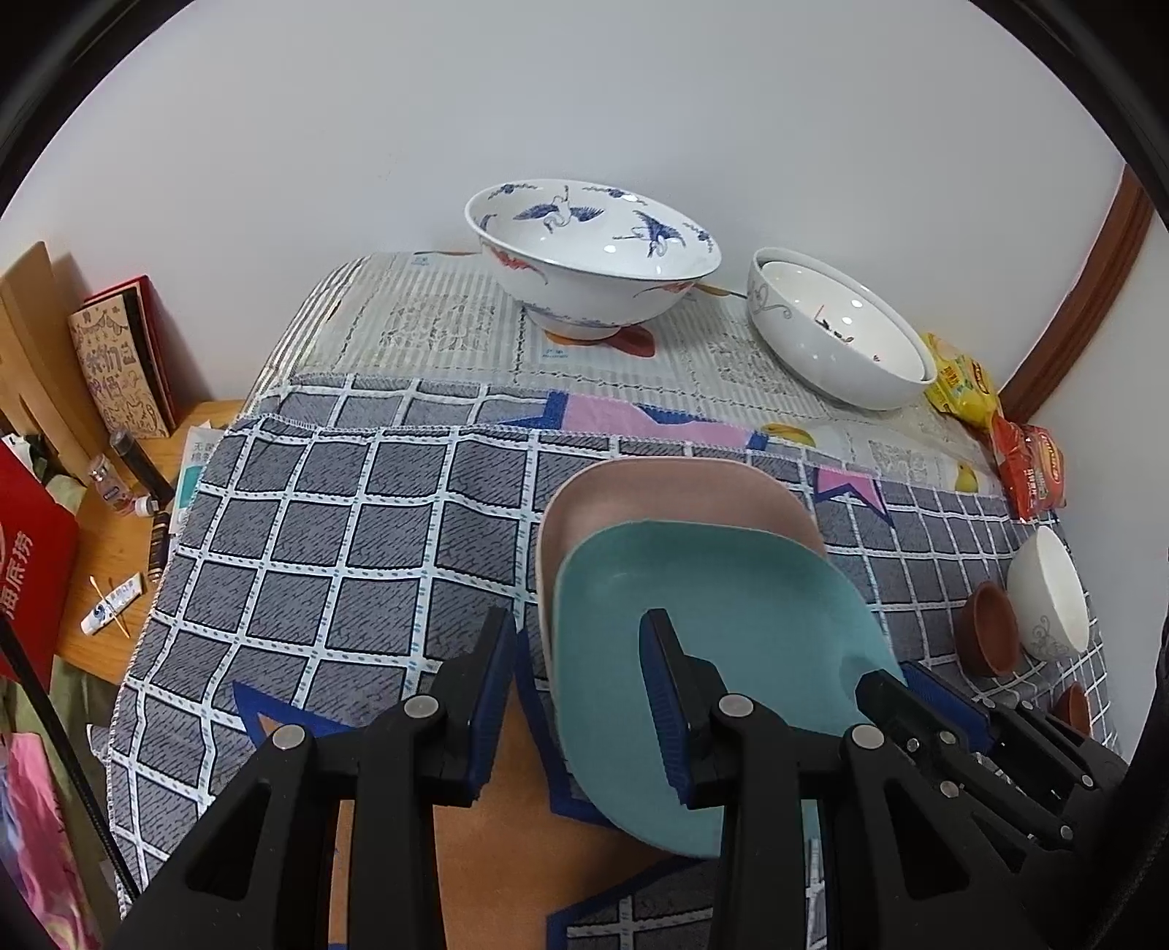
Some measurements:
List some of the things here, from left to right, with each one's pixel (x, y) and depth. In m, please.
white bowl with birds: [586, 261], 0.342 m
pink plate: [603, 495], 0.201 m
small white bowl: [829, 329], 0.385 m

